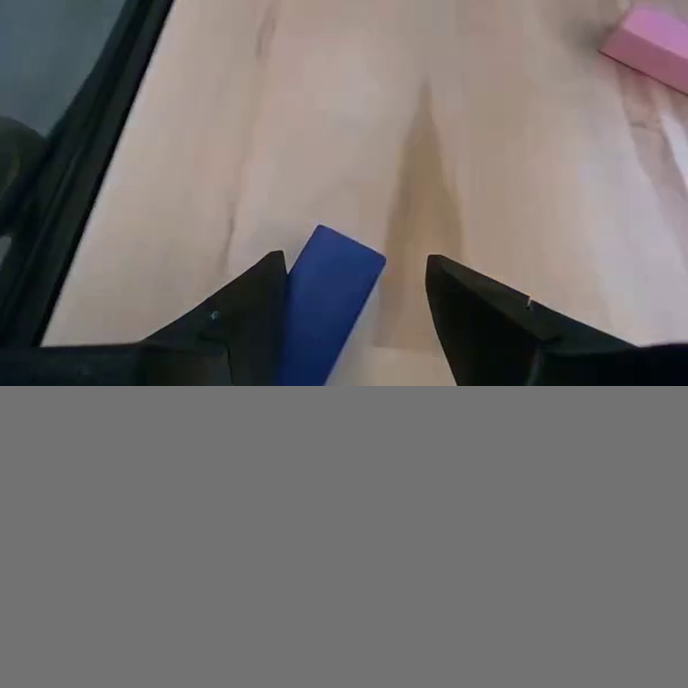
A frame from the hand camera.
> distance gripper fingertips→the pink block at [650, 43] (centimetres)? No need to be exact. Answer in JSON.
{"value_cm": 17}
